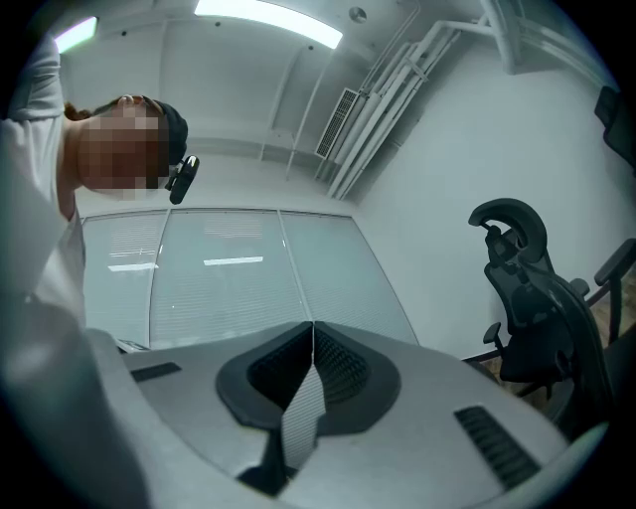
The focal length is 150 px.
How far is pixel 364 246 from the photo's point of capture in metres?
1.871

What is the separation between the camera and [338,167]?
7.315ft

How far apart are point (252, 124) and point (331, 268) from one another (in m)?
2.122

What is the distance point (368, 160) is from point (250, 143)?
171.9 centimetres

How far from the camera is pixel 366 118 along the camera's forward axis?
4.502 feet

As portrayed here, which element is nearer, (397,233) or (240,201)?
(240,201)

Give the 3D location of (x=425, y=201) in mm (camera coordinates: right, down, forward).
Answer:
(1234, -569, 1443)

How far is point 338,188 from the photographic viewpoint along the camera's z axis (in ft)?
7.084

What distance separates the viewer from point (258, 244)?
128.9 centimetres

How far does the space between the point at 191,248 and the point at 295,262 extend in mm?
889

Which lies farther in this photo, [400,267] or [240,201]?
[400,267]

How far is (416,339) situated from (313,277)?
137.1 centimetres

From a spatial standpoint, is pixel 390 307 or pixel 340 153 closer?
pixel 390 307

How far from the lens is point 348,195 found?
251.2 cm

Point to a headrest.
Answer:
(510, 224)

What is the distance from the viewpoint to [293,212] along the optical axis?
171.0cm

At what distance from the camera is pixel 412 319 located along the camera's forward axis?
149.3 centimetres

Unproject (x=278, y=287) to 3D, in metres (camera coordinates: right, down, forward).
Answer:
(-0.297, 0.282, 1.131)
